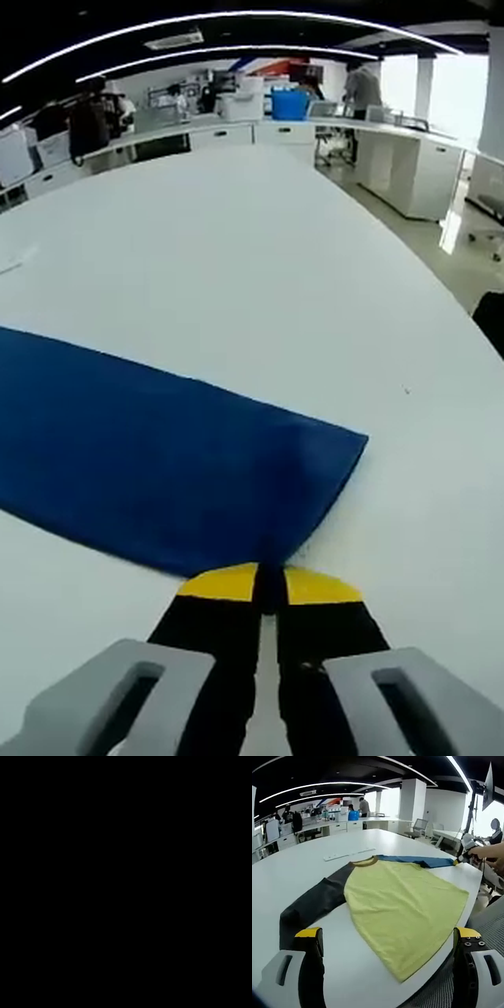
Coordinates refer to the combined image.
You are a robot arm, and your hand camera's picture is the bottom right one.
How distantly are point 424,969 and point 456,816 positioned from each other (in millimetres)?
5147

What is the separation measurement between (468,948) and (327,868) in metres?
0.49

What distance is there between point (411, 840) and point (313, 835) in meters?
2.96

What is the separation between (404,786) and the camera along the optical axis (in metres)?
3.28

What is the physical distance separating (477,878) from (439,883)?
301mm

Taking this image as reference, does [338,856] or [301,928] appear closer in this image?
[301,928]

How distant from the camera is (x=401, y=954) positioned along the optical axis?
7.05 inches

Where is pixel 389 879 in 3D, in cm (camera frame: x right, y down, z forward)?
(3.8, -0.7, 38.0)

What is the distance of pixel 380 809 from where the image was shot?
5302 mm

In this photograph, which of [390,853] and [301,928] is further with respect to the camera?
[390,853]

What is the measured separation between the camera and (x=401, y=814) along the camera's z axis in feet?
13.14

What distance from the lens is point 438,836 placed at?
79.09 inches

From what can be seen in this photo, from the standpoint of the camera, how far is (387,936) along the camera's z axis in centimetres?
21.4

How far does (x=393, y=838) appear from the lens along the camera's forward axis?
0.88m

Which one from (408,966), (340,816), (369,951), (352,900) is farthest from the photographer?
(340,816)

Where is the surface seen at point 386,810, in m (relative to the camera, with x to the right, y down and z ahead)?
(0.378, -3.759, 5.042)

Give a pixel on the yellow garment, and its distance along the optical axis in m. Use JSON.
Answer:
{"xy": [406, 908], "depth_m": 0.276}

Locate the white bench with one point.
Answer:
(276,876)

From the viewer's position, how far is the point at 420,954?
17.6 cm
